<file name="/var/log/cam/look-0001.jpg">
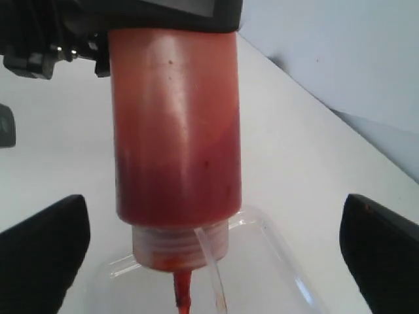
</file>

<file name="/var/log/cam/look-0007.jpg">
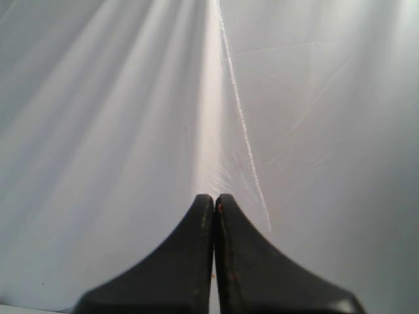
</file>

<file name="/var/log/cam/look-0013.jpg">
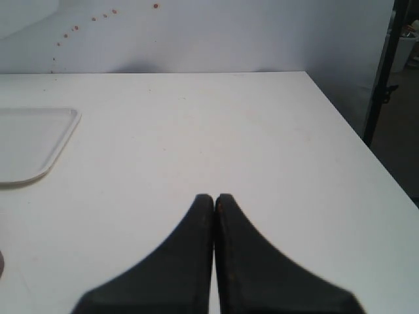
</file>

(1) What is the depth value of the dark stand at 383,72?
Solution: Around 73.2 cm.
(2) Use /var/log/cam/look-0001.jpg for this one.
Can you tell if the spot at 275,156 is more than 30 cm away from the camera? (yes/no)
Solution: Yes.
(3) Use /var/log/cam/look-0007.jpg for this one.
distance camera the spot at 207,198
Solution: Around 11.3 cm.
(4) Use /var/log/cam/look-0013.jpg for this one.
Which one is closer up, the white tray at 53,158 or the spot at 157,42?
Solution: The white tray at 53,158.
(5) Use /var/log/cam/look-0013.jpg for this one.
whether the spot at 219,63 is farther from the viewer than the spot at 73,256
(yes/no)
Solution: Yes.
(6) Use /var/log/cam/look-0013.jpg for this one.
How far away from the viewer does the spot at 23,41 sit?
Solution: Around 66.2 cm.
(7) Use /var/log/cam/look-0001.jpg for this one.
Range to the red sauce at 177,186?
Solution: Around 10.9 cm.
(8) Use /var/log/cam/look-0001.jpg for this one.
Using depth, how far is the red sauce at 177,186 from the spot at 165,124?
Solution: Around 2.1 cm.
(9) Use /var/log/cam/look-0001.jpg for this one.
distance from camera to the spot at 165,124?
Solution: Around 10.8 cm.
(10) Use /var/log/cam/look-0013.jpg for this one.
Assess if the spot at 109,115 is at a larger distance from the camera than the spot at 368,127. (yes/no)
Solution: No.
